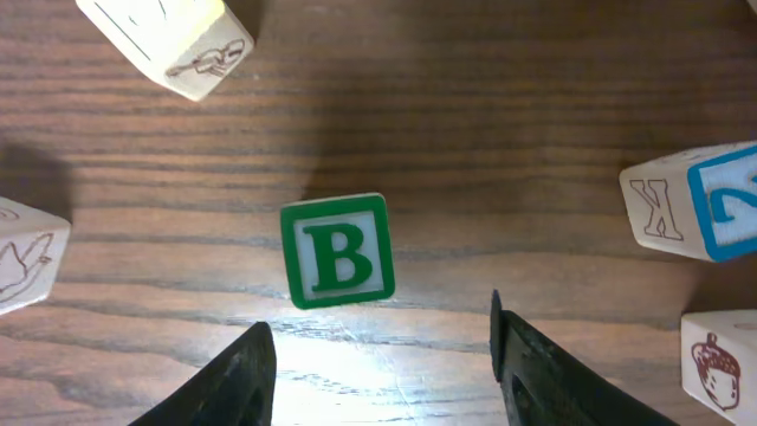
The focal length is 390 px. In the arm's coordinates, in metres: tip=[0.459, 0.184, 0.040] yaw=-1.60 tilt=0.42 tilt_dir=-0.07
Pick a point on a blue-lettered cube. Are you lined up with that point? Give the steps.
Blue-lettered cube: at (698, 202)
Spot straight below the gripper: (373, 305)
Gap right in the image ~ 0.094 m
Gap up in the image ~ 0.037 m
Image right, in the arm's axes = (cos(yaw), sin(yaw)) = (cos(-1.60), sin(-1.60)) = (-0.029, -1.000)
Image up, in the arm's axes = (-sin(yaw), cos(yaw)) = (1.000, -0.029)
Move = gap right * image right + gap up * image up = 0.094 * (-0.029, -1.000) + 0.037 * (1.000, -0.029) = (0.034, -0.095) m
Target = tip + move = (0.459, 0.184) + (0.034, -0.095) = (0.493, 0.089) m
Distance to move = sqrt(0.034**2 + (-0.095)**2) = 0.101 m
Lined up (within 0.02 m)? 0.101 >= 0.02, so no
